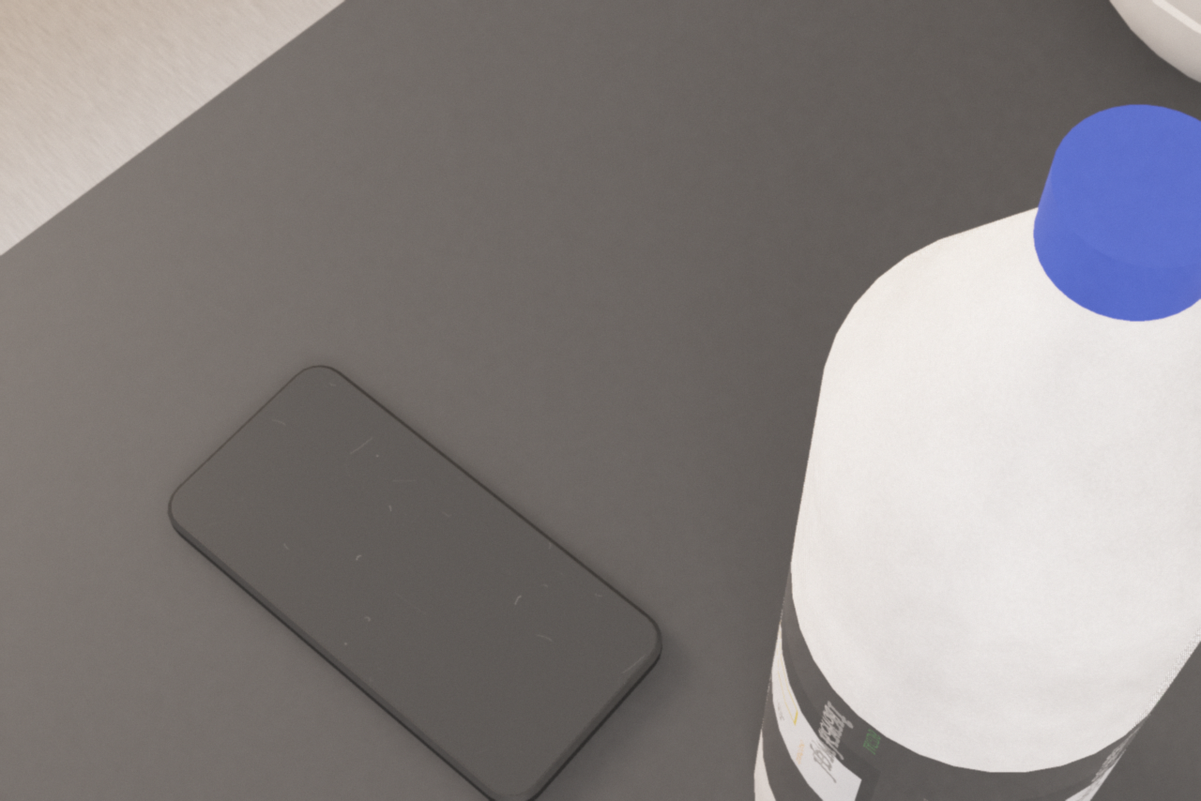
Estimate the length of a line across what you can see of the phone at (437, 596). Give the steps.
True span ≈ 14.9 cm
Opposite edges: (240, 427), (596, 731)
Span in the image = √((596 - 240)² + (731 - 427)²) = 468 px
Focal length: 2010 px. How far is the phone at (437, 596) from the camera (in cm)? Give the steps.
Depth = focal length · true span / span in the image = 2010 · 14.9 / 468 = 64.0 cm
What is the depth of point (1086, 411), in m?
0.329
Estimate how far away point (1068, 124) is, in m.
0.690
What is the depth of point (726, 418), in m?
0.639
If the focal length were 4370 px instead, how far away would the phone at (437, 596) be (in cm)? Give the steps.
Depth = focal length · true span / span in the image = 4370 · 14.9 / 468 = 139.1 cm
